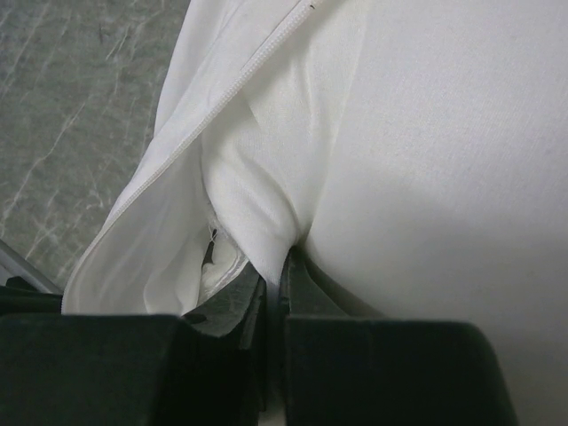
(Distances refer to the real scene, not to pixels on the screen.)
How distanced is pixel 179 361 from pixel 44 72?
1.447 ft

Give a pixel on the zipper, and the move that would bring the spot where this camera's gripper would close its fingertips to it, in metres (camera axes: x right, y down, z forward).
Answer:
(255, 64), offset (-0.006, -0.066, -0.036)

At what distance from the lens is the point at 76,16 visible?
1.114ft

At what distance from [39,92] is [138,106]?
14.0cm

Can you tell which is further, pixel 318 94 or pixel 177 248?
pixel 177 248

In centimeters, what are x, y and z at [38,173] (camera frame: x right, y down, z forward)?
(-27.9, -4.2, 38.1)

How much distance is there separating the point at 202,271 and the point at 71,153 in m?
0.295

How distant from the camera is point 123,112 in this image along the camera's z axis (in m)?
0.327

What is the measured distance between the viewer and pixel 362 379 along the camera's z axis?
3.0 centimetres

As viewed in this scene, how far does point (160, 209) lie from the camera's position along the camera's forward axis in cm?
14.3

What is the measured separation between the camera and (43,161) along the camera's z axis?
376 mm

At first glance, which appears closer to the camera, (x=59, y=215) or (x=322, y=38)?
(x=322, y=38)

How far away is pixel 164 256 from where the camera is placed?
0.491 ft

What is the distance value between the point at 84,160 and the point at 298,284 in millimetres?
339

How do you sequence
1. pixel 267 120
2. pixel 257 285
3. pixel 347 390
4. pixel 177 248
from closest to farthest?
pixel 347 390, pixel 257 285, pixel 267 120, pixel 177 248

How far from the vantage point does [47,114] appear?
36.7cm

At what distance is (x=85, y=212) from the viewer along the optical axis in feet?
1.177

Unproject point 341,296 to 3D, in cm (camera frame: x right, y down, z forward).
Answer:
(1.8, 3.1, 12.7)
